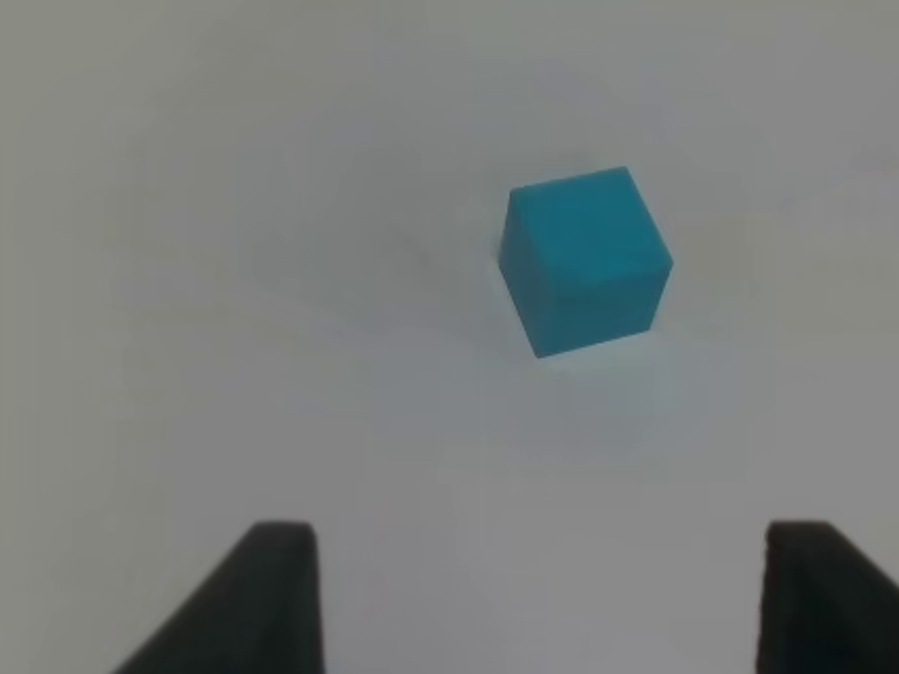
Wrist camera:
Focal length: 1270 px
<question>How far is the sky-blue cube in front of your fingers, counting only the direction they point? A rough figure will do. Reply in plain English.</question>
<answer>About 0.24m, forward only.</answer>
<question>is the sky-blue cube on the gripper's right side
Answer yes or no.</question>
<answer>Yes</answer>
